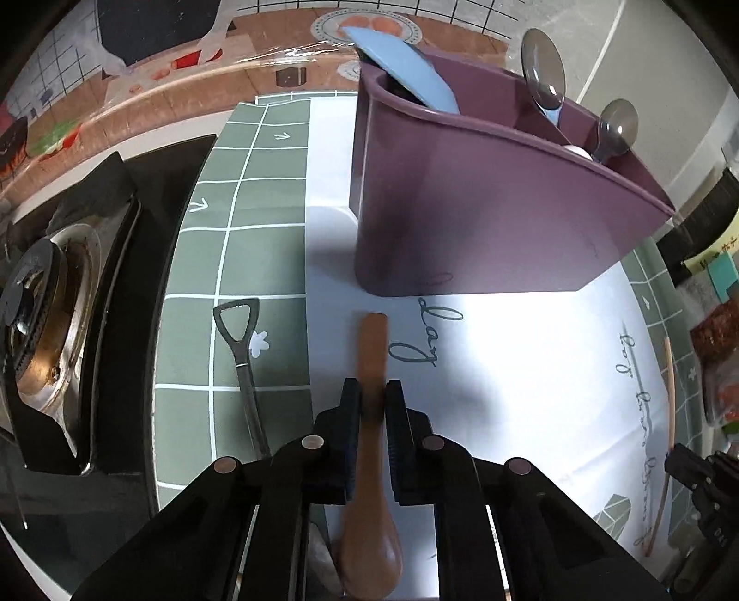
Q: Point (542, 122) — depth in m?
A: The estimated depth of point (542, 122) from the camera is 0.104 m.
Q: Let me know the depth of point (463, 408). (in m)
A: Seen from the camera, point (463, 408) lies at a depth of 0.132 m.
Q: Is point (258, 231) nearer to the point the photo was taken from than point (335, 118)?
A: yep
Q: Give the 3D distance separating point (158, 140) and point (463, 408). (in m)
A: Taking depth into account, point (158, 140) and point (463, 408) are 0.377 m apart.
Q: Point (353, 233) to point (169, 162), how far in m?
A: The estimated distance from point (169, 162) to point (353, 233) is 0.193 m.
Q: I'd like to know which is nearer the camera: point (353, 233) or point (158, 140).
A: When point (353, 233) and point (158, 140) are compared by distance to the camera, the closer is point (353, 233).
Q: Where along the depth axis is point (169, 162), counting from the camera in m?
A: Relative to the camera, point (169, 162) sits at a depth of 0.181 m.
